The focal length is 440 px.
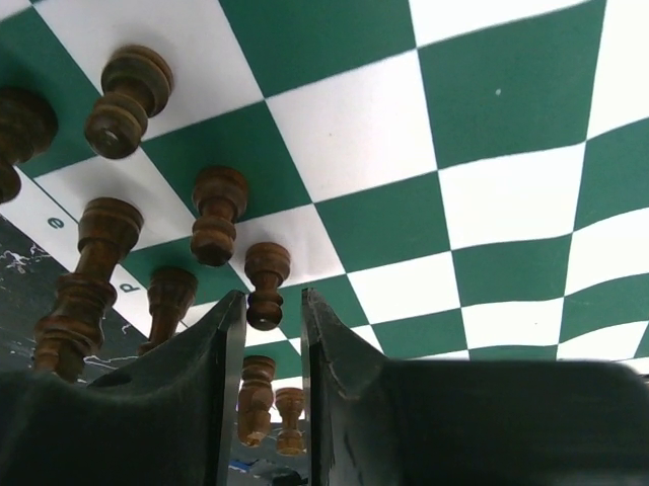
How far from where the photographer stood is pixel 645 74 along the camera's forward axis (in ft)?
0.350

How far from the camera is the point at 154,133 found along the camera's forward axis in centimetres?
11.2

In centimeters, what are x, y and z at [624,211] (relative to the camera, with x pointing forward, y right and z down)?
(14.1, 9.2, -1.0)

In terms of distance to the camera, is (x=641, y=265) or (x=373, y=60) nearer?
(x=373, y=60)

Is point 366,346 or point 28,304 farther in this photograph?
point 28,304

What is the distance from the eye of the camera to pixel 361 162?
122 millimetres

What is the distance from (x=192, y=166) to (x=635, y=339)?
204 millimetres

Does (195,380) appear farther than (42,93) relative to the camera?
No

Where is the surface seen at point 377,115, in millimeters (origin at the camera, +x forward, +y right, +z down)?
(112, 13, -32)

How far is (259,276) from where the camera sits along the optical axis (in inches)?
5.71

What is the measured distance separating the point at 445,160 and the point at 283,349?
0.117 metres

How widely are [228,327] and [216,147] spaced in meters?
0.048

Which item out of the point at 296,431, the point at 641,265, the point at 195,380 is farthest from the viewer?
the point at 296,431

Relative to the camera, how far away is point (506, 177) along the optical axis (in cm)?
12.8

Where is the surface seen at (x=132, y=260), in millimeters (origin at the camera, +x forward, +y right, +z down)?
(150, -68, 6)

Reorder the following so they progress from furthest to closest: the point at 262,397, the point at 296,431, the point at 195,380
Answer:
1. the point at 296,431
2. the point at 262,397
3. the point at 195,380

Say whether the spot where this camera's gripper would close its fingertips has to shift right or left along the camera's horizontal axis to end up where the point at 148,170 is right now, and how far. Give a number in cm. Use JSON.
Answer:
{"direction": "left", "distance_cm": 3.1}

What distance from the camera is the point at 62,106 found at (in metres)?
0.105

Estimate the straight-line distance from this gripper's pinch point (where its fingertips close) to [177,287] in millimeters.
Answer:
34

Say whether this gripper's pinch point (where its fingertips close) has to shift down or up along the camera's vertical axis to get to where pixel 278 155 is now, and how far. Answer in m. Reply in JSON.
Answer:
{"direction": "up", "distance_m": 0.043}

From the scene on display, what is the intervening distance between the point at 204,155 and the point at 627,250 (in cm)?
14.2

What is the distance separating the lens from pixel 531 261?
0.157m

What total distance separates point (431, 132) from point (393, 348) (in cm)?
11.6

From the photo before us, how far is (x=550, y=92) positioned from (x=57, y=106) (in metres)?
0.120

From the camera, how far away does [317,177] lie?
0.413 ft

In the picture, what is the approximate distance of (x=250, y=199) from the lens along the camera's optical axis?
0.430ft

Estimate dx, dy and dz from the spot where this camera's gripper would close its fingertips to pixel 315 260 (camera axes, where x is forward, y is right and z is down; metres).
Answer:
(0.005, 0.015, -0.013)
